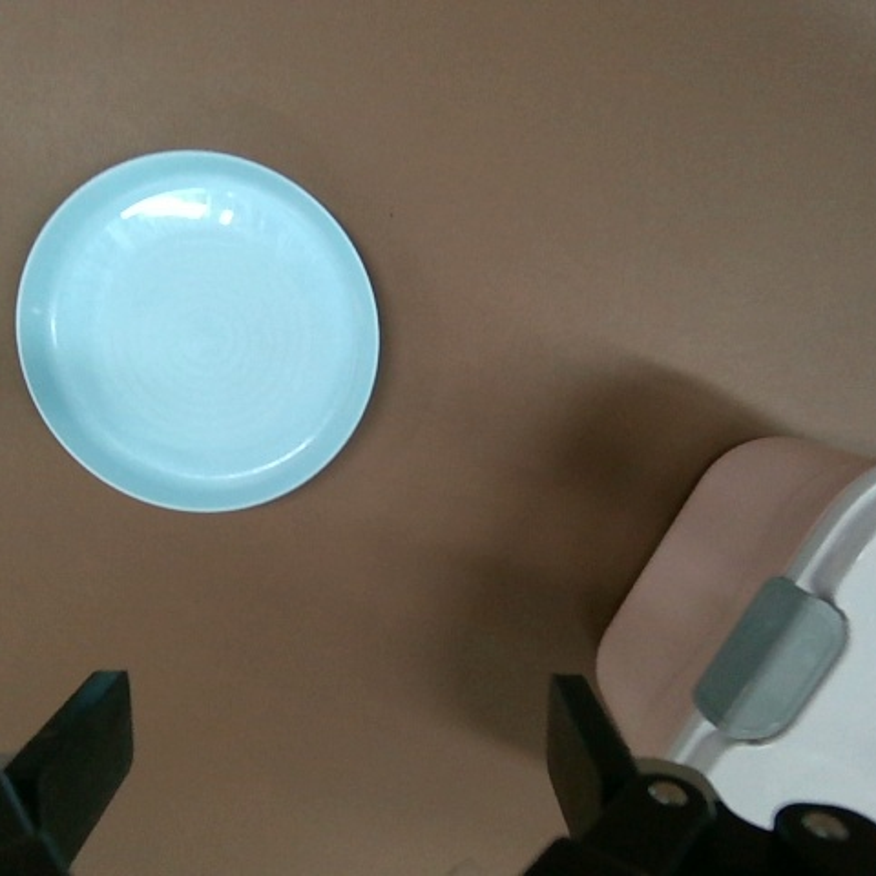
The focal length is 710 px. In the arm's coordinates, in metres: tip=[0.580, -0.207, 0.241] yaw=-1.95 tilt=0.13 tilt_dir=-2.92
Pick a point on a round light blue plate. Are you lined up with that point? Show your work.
Round light blue plate: at (198, 329)
Where the gripper would land: (331, 469)
Offset right in the picture ≈ -0.069 m
Offset up in the picture ≈ 0.081 m
Picture right, in the arm's axes = (cos(yaw), sin(yaw)) = (cos(-1.95), sin(-1.95)) = (-0.370, -0.929)
Picture up, in the arm's axes = (-sin(yaw), cos(yaw)) = (0.929, -0.370)
Move = offset right × picture right + offset up × picture up = -0.069 × (-0.370, -0.929) + 0.081 × (0.929, -0.370) = (0.101, 0.034) m
Goal = tip + move = (0.580, -0.207) + (0.101, 0.034) = (0.681, -0.173) m
Length of the move = √(0.101² + 0.034²) = 0.107 m
Lined up (within 0.02 m)? 0.107 ≥ 0.02, so no
